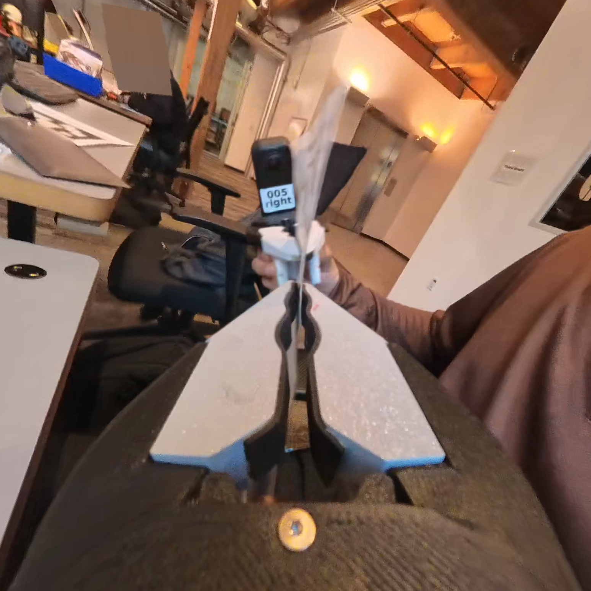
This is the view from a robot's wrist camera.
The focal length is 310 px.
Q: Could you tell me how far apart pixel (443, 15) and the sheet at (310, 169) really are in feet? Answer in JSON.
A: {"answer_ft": 16.4}
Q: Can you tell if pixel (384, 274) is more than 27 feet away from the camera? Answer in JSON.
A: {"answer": false}
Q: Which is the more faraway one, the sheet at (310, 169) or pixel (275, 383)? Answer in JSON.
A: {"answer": "sheet at (310, 169)"}
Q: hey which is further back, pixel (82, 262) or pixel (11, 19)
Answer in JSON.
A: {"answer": "pixel (11, 19)"}
